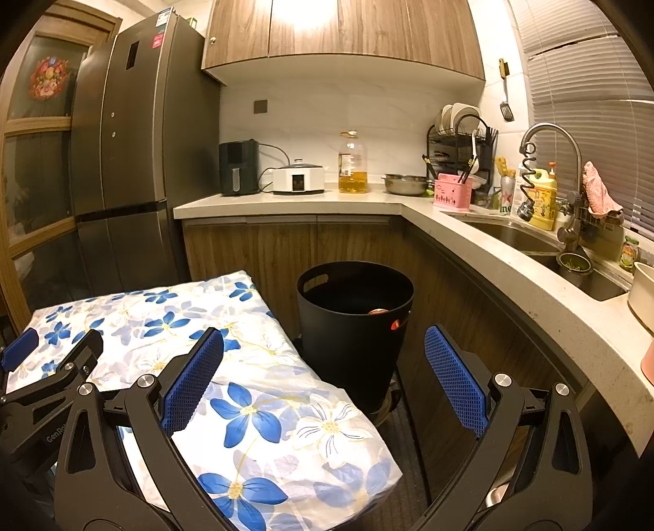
How far off is the black bin at (354,327) from whoever took this picture? Give it in millimetres.
=> Around 366 millimeters.
When you look at this photo, can you tell me which of the two, the steel bowl at (407,184) or the sink at (527,241), is positioned farther away from the camera that took it?
=> The steel bowl is further away.
Which is closer to the camera if you compare the pale countertop at (286,200) and the white cooker at (299,178)?
=> The closer one is the pale countertop.
From this vantage point, how far off is the black air fryer at (239,168)? Give it in millimetres.
=> 1178 millimeters or so.
